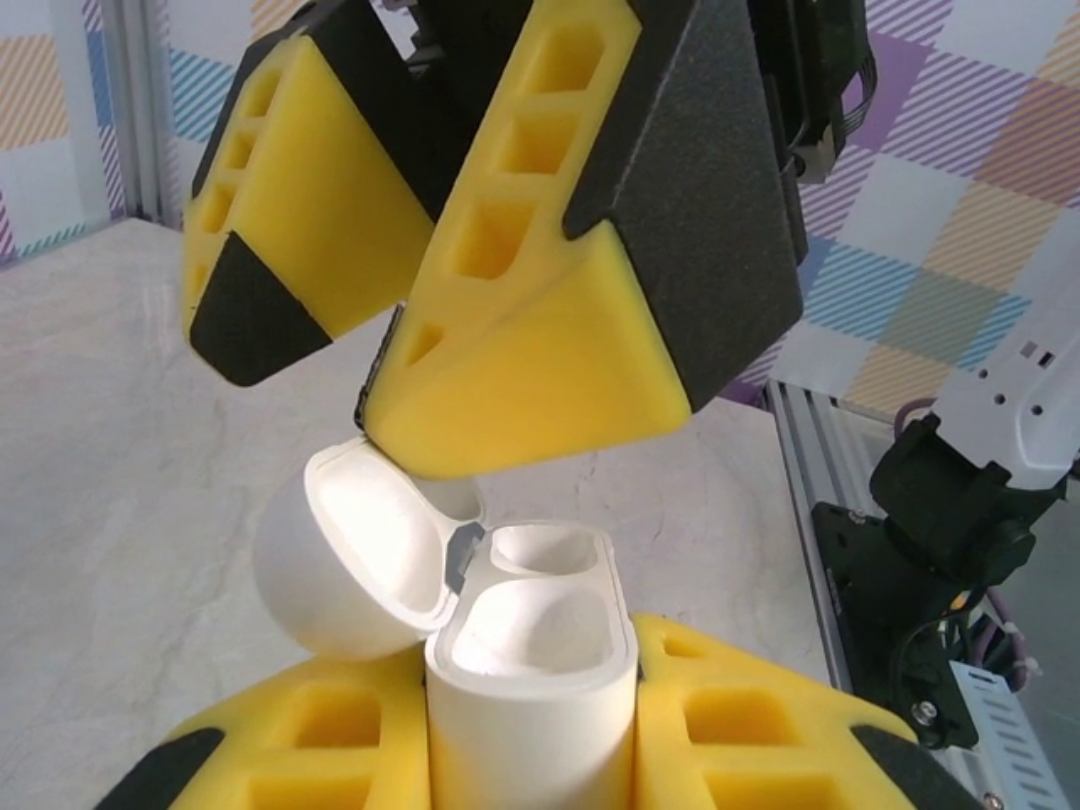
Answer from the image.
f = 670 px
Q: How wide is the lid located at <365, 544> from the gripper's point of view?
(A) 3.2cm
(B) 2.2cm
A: B
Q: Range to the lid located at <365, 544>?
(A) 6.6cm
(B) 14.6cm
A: A
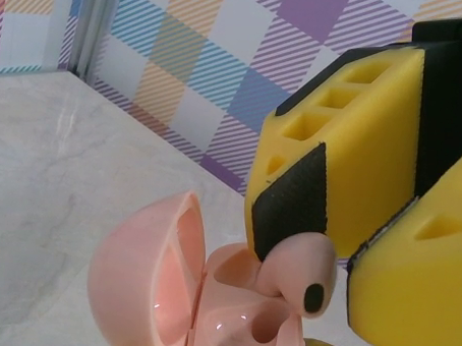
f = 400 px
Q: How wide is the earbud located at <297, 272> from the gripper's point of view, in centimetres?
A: 1.4cm
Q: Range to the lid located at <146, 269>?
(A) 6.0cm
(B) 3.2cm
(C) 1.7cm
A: A
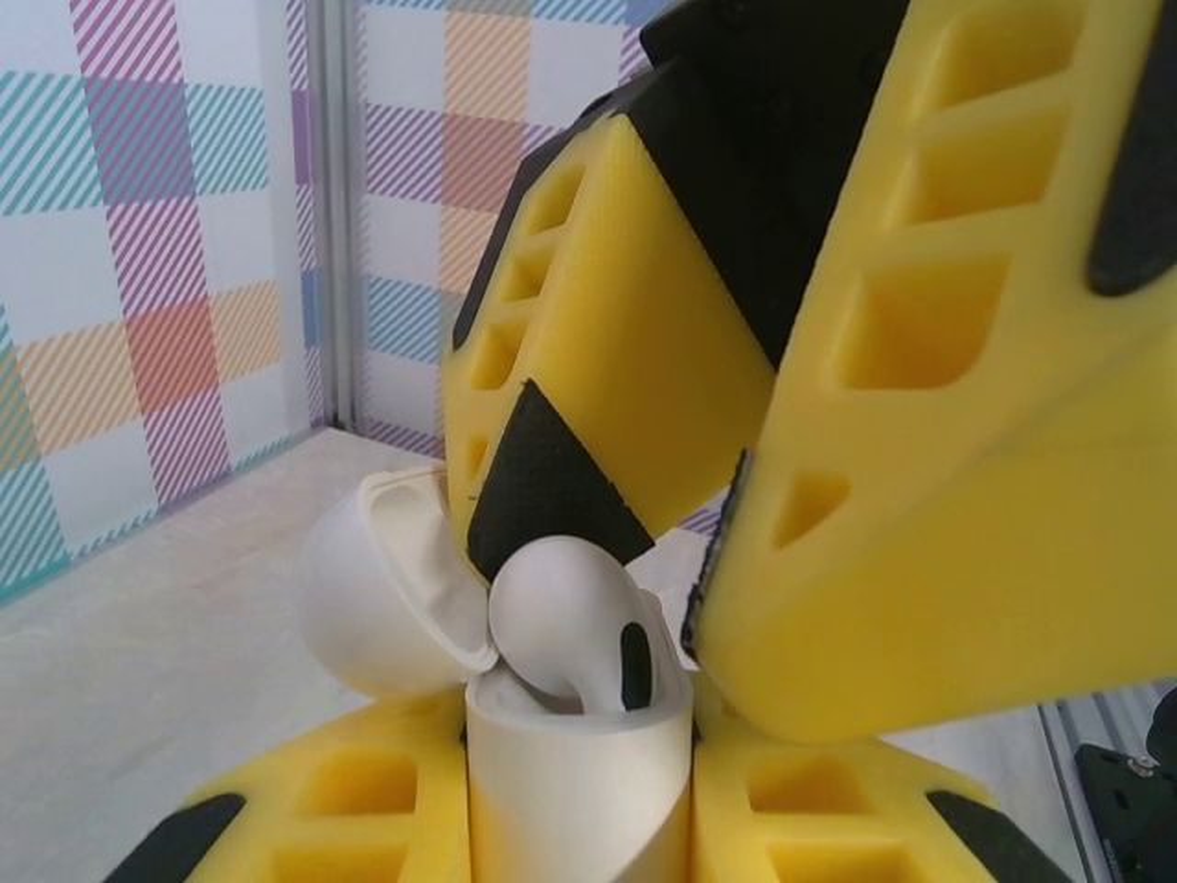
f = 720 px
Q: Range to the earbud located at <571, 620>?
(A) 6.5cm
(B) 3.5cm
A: A
